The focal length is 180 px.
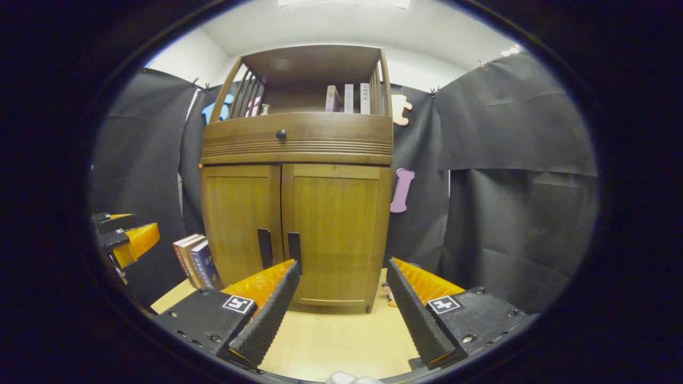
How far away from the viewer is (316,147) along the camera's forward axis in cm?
40.6

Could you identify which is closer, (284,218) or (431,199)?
(284,218)

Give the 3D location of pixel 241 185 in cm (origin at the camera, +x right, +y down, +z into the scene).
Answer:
(-27.9, -3.4, 41.2)

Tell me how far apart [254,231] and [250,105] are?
660mm

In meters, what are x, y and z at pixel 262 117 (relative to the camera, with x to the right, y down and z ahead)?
(-0.222, -0.250, 0.389)

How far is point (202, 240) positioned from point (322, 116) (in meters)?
0.684

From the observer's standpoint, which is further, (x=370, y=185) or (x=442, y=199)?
(x=442, y=199)

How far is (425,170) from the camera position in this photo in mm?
1038

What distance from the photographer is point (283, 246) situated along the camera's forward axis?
1.448ft

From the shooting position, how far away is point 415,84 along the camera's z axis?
97.6cm

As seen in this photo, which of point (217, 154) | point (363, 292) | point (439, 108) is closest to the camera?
point (217, 154)

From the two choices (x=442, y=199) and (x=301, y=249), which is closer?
(x=301, y=249)

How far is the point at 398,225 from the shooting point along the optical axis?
104.8cm

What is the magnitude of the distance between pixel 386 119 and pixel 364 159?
0.145 metres

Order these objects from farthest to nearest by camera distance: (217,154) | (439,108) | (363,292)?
1. (439,108)
2. (363,292)
3. (217,154)

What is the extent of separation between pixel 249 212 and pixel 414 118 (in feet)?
3.831

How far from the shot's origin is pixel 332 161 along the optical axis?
0.412m

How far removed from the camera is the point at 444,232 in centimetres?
104.5

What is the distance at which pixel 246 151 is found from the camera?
1.297ft

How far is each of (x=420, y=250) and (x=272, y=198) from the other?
107.5 cm

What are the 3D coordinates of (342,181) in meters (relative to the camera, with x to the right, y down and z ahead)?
(-0.001, -0.042, 0.423)

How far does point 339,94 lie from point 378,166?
598 mm

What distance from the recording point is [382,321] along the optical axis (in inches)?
18.07
